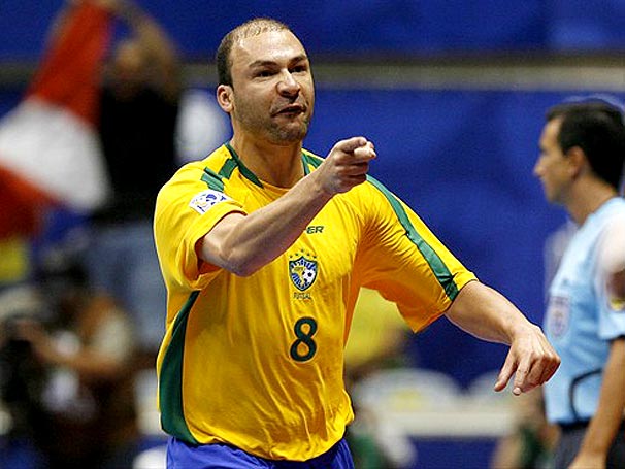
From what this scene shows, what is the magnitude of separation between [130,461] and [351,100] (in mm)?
4276

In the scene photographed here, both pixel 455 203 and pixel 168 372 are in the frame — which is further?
pixel 455 203

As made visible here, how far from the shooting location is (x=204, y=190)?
979 cm

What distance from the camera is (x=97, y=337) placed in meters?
19.4

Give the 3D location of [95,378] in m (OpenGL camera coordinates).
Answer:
(-1.35, -0.90, -18.91)

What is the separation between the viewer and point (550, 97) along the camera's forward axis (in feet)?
71.1

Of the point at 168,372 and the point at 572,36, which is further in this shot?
the point at 572,36

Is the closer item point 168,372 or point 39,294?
point 168,372

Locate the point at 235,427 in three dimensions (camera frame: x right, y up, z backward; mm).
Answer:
(-251, -631, -9945)

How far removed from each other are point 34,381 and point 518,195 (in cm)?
411

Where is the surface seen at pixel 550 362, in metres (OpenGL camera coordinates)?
(0.73, -0.39, -9.35)

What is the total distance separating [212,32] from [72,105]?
1.28 meters

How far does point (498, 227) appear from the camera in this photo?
842 inches

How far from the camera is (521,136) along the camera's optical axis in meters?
21.5

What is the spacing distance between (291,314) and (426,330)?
1139 cm

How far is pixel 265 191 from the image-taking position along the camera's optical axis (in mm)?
10203

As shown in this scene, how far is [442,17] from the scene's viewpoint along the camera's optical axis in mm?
21906

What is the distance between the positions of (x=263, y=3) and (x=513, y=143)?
2.13 meters

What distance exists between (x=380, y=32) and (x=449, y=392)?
2724 millimetres

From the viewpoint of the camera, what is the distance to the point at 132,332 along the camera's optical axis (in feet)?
65.7

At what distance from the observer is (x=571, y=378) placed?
41.8ft
